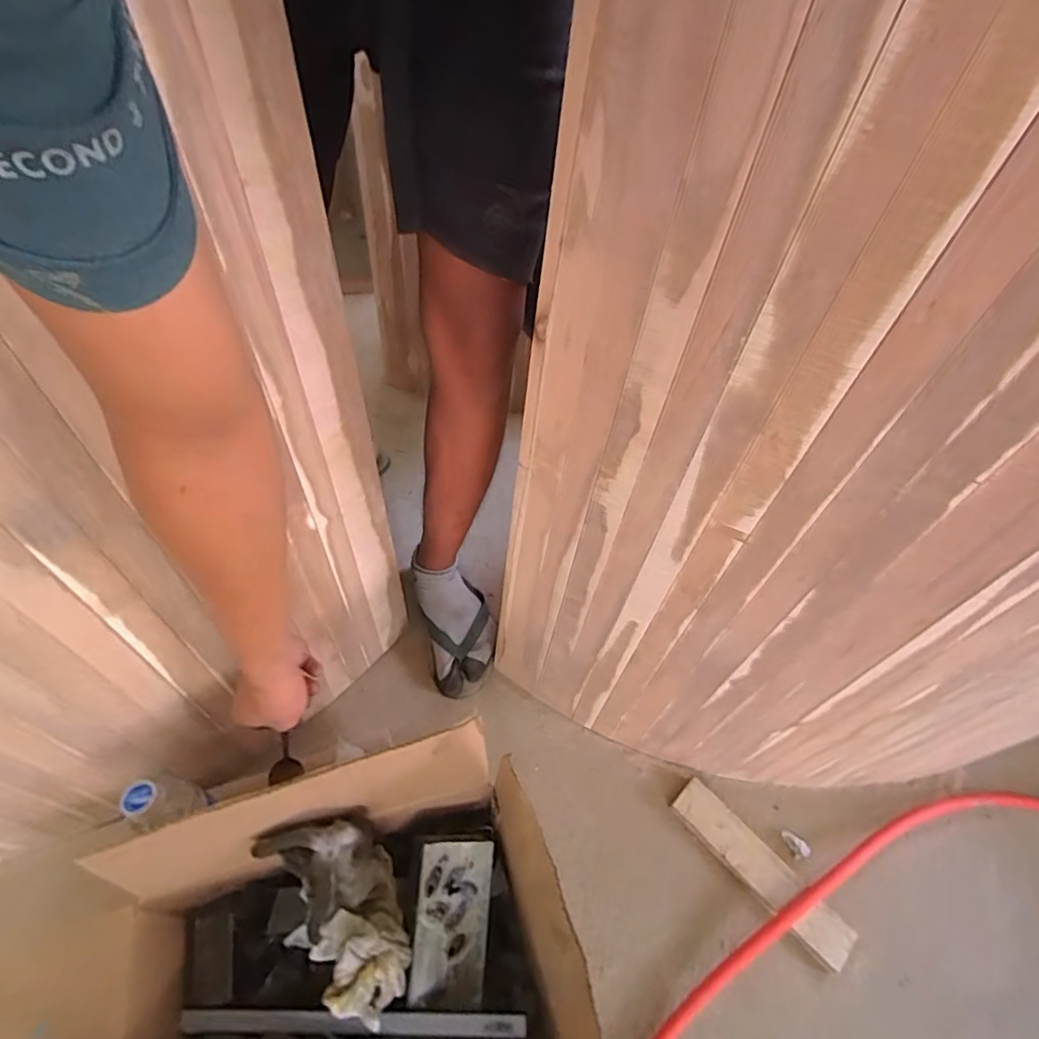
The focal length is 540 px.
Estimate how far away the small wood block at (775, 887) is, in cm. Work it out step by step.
Opposite edges: (680, 790), (848, 958)
Real size ≈ 29.4 cm
Apparent size = √((848 − 680)² + (958 − 790)²) = 238 px
Depth = focal length × real size / apparent size = 540 × 29.4 / 238 = 66.7 cm
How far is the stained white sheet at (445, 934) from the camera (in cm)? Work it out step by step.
Opposite edges: (459, 840), (443, 1009)
Real size ≈ 17.3 cm
Apparent size = √((459 − 443)² + (1009 − 840)²) = 170 px
Depth = focal length × real size / apparent size = 540 × 17.3 / 170 = 55.0 cm
